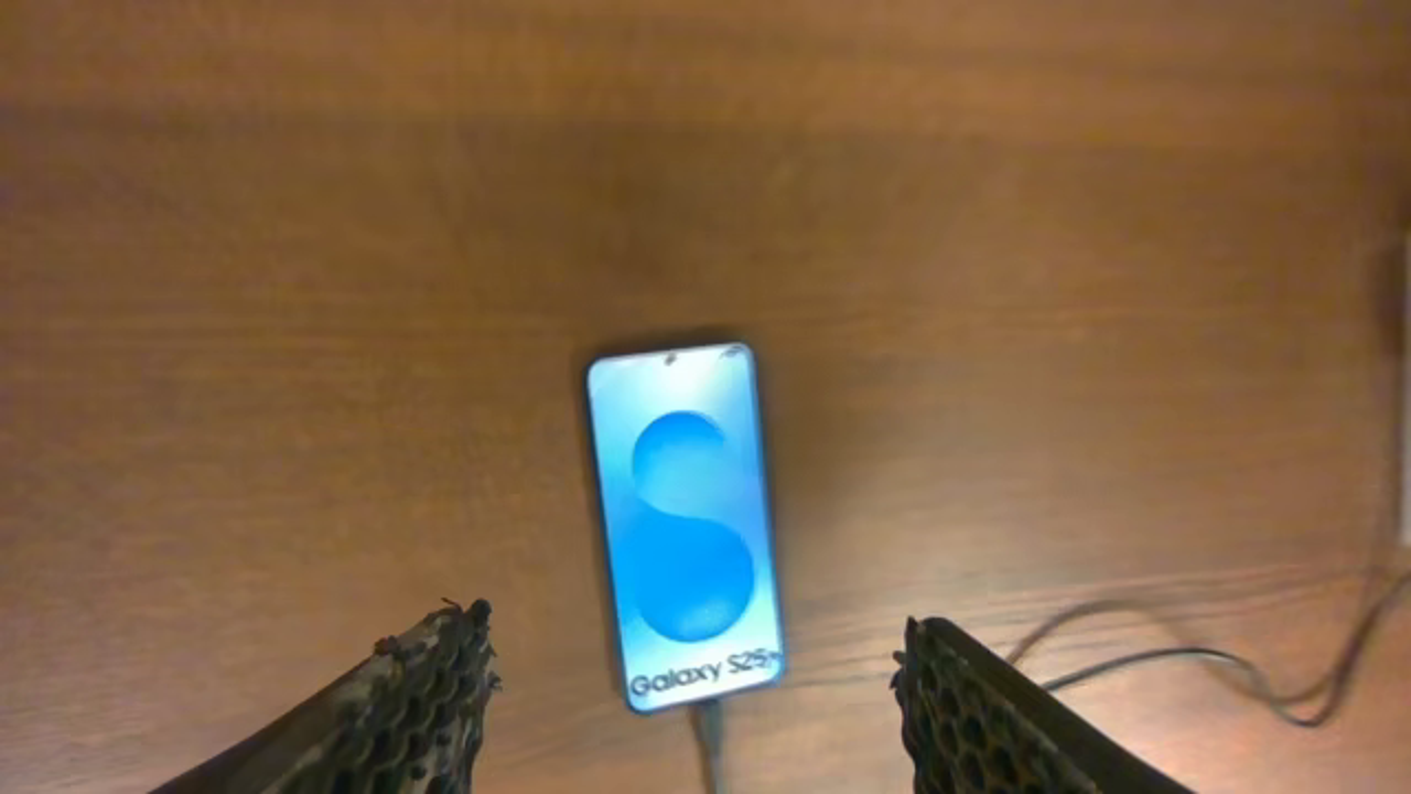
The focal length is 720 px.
How far should the jaws open to grab the phone in millimeters?
Answer:
75 millimetres
Please tell me how long the phone is. [millimeters]
Answer:
156 millimetres
